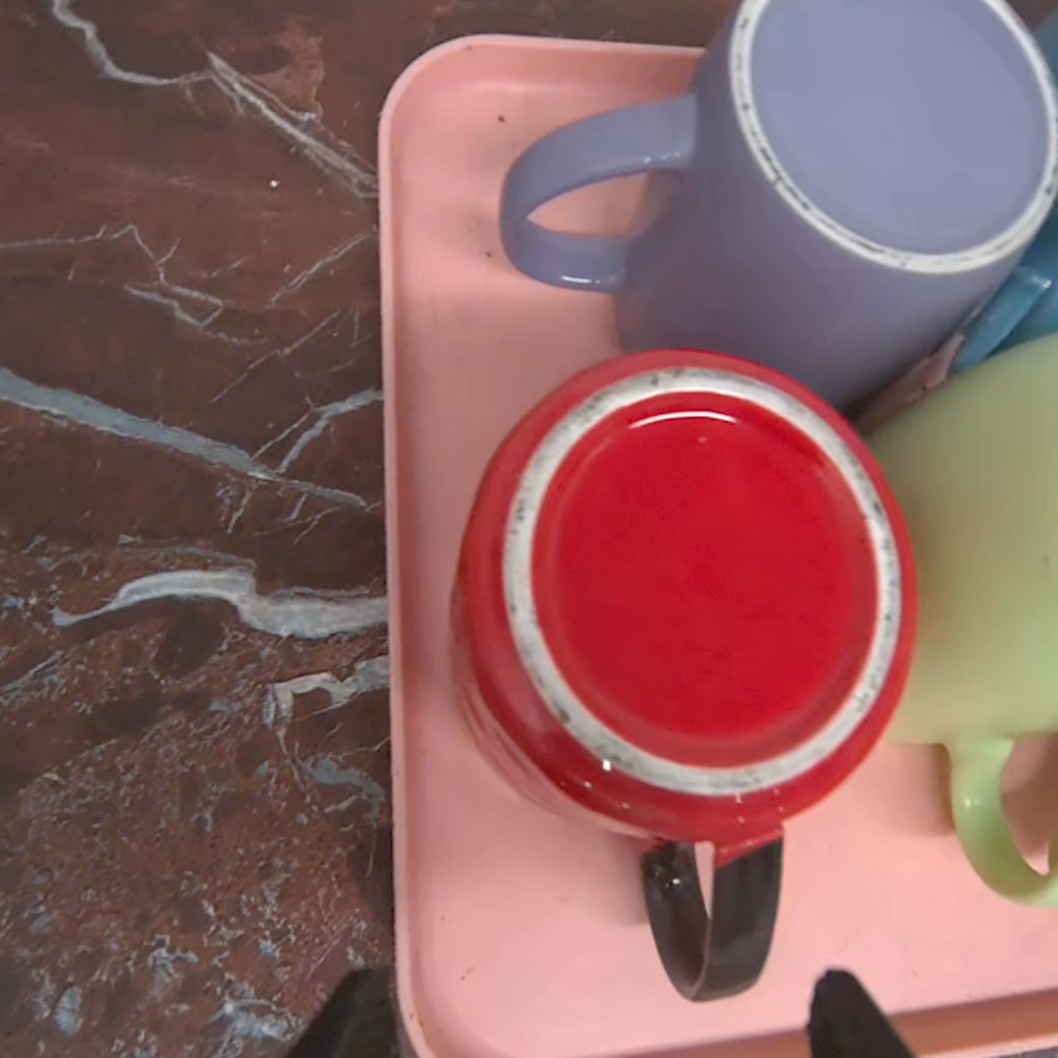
If the red mug at [685, 572] and the lilac mug at [858, 142] are sorted by x with reverse=True, which ends up last, the red mug at [685, 572] or the lilac mug at [858, 142]? the red mug
To set a cup down right next to the lilac mug at [858, 142], which side of the image should it go on, left or right? right
